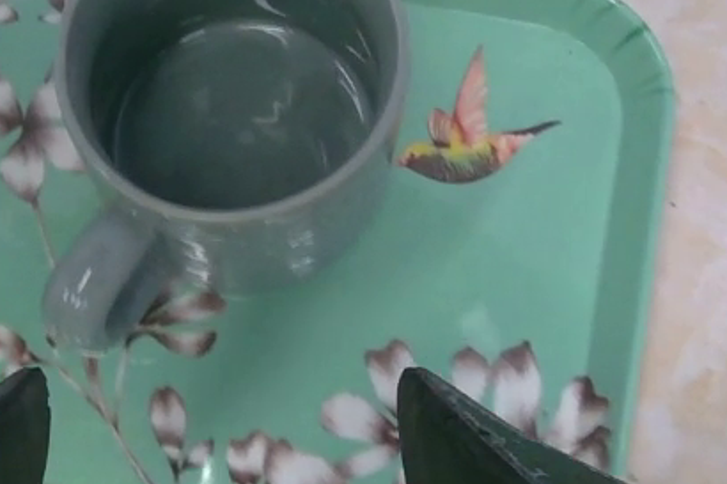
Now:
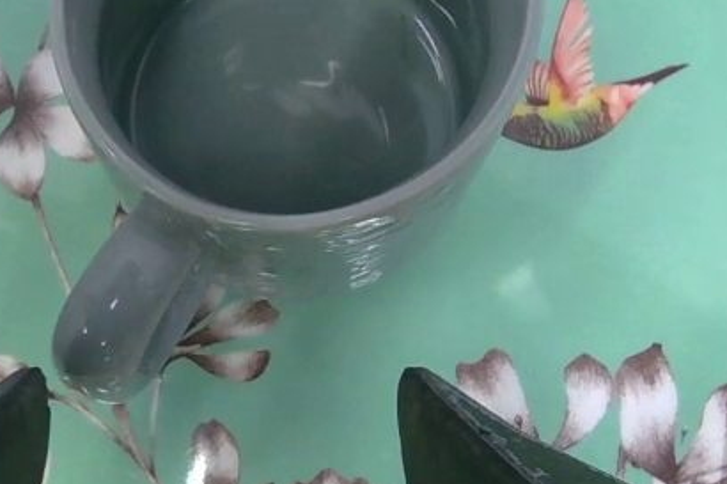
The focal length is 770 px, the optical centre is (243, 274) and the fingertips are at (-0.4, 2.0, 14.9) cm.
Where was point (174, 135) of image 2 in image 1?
[147, 154]
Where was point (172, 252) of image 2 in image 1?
[136, 239]
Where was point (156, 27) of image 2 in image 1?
[137, 72]
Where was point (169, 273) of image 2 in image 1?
[132, 254]
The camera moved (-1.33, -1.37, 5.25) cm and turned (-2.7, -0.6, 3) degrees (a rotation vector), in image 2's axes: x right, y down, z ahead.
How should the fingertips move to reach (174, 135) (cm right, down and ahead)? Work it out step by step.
Same point in image 1: (147, 154)
Lens distortion: small
Corrected for the turn = (147, 154) rotated by (2.7, 0.6, -3) degrees = (147, 122)
Shift in x = 147 - 174 = -27 px
Pixels from centre = 147 - 243 = -96 px
Depth = (focal length * move right - pixels from centre * move ahead) / shift = (770 * (-1.33) - (-96) * 5.25) / (-27) = (-1024.1 - (-504)) / (-27) = -520.1 / (-27) = 19.3 cm
Right of the camera = (x - centre x) * depth / focal length = (174 - 243) * 19.3 / 770 = -1.7 cm
Down from the camera = (y - centre y) * depth / focal length = (135 - 274) * 19.3 / 770 = -3.5 cm
Offset = (right, down, depth) - fingertips = (-1.7, -3.5, 19.3) - (-0.4, 2.0, 14.9) = (-1.3, -5.5, 4.4) cm
Between the fingers? no
